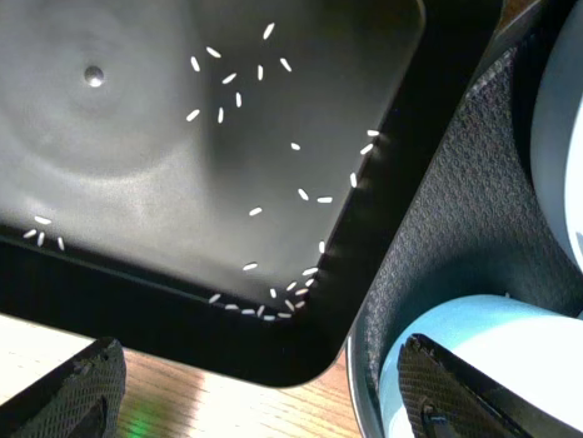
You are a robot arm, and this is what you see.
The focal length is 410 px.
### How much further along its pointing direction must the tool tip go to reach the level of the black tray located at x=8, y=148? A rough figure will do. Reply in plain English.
In the gripper's forward direction, the gap from the tips to the black tray located at x=8, y=148 measures 5in.

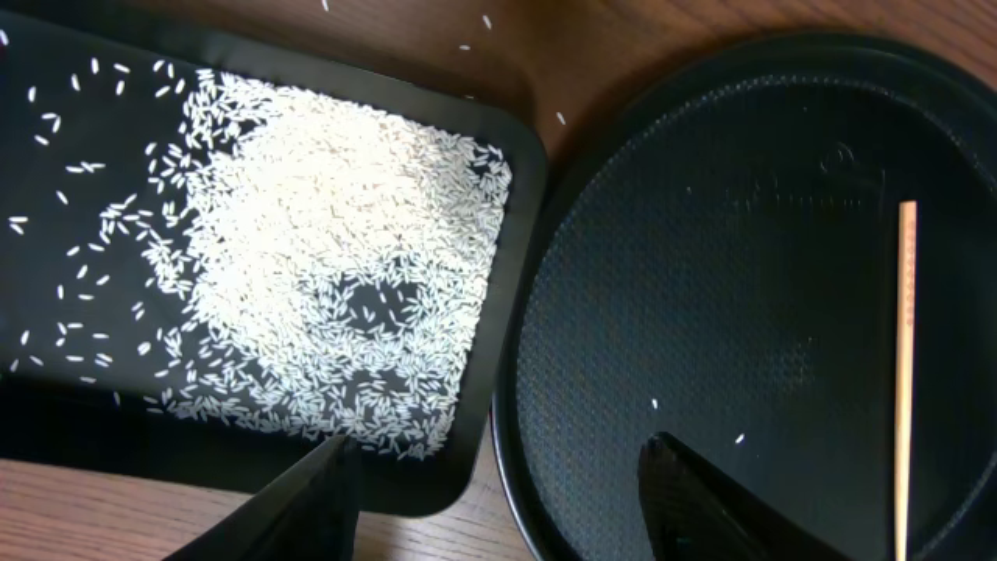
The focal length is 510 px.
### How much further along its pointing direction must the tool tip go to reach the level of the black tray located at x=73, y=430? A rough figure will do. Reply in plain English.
In the gripper's forward direction, the gap from the tips to the black tray located at x=73, y=430 measures 4in.

